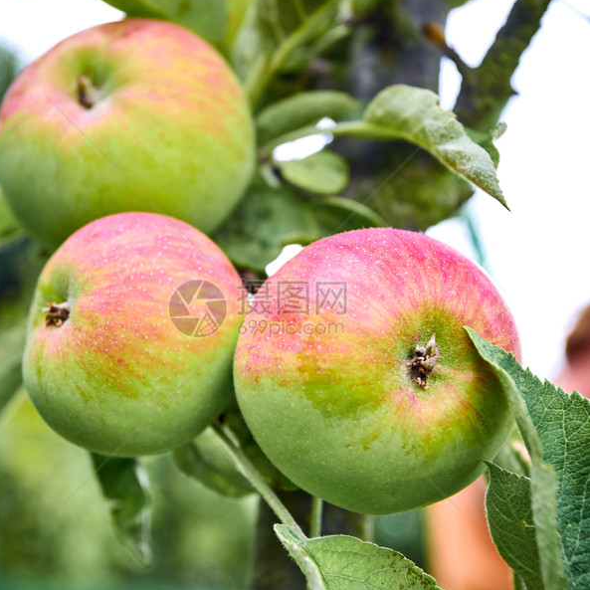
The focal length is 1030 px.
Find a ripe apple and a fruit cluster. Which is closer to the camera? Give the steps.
Ripe apple: at (374, 369), depth: about 24.4 cm
Fruit cluster: at (184, 301), depth: about 26.9 cm
Comparison: 24.4 < 26.9
Closer to the camera: ripe apple
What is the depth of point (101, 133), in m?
0.29
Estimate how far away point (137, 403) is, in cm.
26.3
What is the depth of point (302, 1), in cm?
33.1
